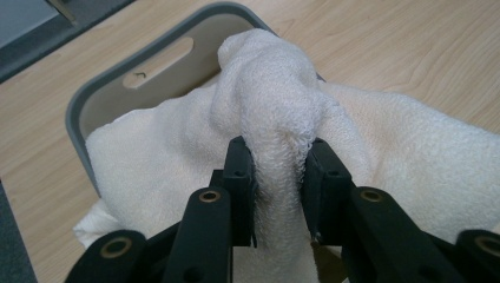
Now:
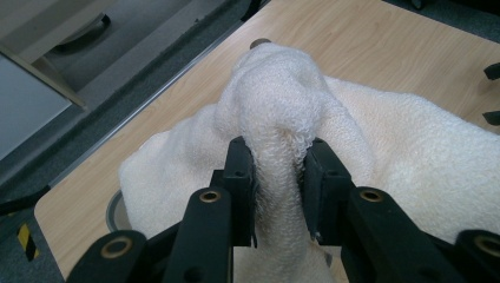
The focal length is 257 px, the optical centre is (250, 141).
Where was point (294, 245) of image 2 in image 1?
moved
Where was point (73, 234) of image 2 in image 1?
[28, 144]
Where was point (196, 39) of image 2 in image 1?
out of view
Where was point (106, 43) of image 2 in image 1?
out of view
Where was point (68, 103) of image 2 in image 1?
[55, 12]
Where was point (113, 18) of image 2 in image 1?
out of view
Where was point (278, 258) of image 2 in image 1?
moved
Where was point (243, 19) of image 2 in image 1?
out of view
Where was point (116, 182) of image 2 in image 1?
hidden
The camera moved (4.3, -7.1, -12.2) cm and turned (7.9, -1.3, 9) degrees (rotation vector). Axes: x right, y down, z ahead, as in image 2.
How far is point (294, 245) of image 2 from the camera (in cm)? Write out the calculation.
Match in image 1: it moved, so can't triangulate
Depth by eye ≈ 10.0 cm
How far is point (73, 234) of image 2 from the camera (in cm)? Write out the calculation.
Match in image 1: (28, 144)
Lens distortion: small
Without the rotation = (28, 144) rotated by (-7.9, 1.3, -9) degrees = (40, 214)
Parallax in x = 40 - 73 = -33 px
Pixels from centre = 40 - 250 = -210 px
Depth = (focal length * move right - pixels from centre * move ahead) / parallax = (257 * 4.3 - (-210) * (-12.2)) / (-33) = (1105.1 - 2562) / (-33) = -1456.9 / (-33) = 44.1 cm
